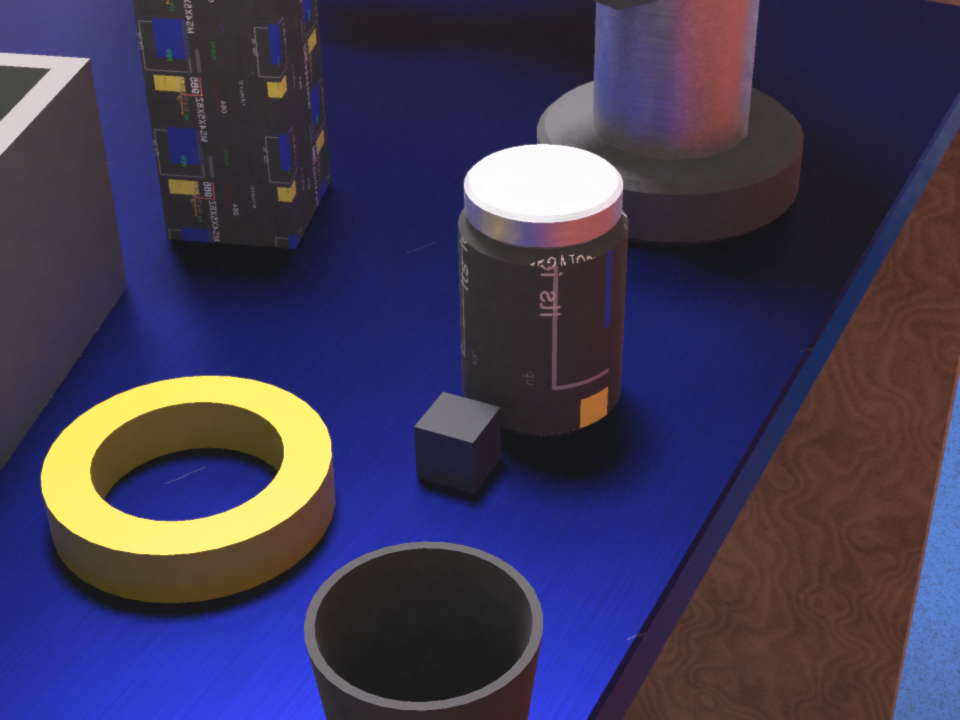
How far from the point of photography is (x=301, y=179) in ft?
2.637

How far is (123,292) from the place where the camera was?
2.539 ft

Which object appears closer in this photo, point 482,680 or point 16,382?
point 482,680

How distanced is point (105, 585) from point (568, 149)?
0.834 ft

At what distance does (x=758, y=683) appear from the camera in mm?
1467

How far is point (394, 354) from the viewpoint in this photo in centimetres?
72.7

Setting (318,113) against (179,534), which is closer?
(179,534)

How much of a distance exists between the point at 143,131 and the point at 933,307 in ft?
1.970

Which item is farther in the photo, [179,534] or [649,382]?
[649,382]

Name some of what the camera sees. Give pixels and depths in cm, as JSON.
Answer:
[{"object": "cube", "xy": [458, 442], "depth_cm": 63.2}, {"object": "jar", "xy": [543, 287], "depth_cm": 62.5}]

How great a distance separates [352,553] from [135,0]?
0.295 meters

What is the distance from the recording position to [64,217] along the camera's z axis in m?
0.699

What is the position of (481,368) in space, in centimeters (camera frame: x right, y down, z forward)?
(0.1, 0.4, 66.1)

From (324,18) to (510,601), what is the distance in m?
0.660

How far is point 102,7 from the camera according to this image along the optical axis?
3.519 feet

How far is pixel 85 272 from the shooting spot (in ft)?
2.385

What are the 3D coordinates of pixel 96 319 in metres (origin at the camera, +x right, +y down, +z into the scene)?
(-0.180, -0.019, 0.744)

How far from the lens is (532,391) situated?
654 millimetres
